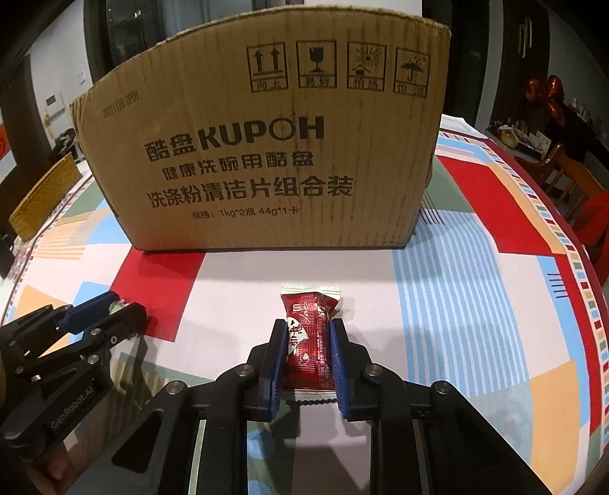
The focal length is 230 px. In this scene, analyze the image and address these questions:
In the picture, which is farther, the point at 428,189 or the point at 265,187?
the point at 428,189

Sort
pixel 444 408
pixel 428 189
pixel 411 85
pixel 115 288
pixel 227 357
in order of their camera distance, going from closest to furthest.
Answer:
1. pixel 444 408
2. pixel 411 85
3. pixel 227 357
4. pixel 115 288
5. pixel 428 189

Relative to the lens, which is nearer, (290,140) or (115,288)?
(290,140)

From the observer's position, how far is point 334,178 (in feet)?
0.393

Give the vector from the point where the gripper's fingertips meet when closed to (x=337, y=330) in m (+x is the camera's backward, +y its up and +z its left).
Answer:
(0.027, 0.006, -0.012)

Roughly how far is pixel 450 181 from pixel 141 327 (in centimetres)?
33.4

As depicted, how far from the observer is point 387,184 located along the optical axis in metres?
0.120

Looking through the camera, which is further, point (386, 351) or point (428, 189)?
point (428, 189)

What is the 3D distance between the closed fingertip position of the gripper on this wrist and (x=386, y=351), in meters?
0.046

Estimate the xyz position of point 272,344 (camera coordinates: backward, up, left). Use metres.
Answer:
(-0.091, -0.033, 0.014)

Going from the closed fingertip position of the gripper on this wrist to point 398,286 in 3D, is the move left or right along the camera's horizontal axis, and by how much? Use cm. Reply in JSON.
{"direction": "right", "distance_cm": 5.9}

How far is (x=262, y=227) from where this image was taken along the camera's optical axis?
5.91 inches

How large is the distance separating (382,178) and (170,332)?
162 mm

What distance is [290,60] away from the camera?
0.071m

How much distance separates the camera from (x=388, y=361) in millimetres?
117

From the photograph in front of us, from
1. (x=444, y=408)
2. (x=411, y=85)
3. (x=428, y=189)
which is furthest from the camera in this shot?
(x=428, y=189)

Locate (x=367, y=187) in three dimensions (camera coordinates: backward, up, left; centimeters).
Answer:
(-12.3, 4.2, -3.3)

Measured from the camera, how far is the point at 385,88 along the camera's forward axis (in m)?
0.079

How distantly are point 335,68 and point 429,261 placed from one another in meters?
0.141

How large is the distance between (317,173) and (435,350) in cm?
12.2

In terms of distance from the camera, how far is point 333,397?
0.103 m

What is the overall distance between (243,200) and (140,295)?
4.58 inches

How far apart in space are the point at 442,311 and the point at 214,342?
14.6cm

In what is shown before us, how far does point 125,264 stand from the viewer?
173mm

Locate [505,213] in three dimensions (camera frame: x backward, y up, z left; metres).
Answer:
(-0.193, 0.055, -0.224)

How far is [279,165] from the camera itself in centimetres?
11.4

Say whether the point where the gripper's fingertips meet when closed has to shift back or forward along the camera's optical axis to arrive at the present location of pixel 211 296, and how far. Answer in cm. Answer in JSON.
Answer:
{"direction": "forward", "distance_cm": 2.1}
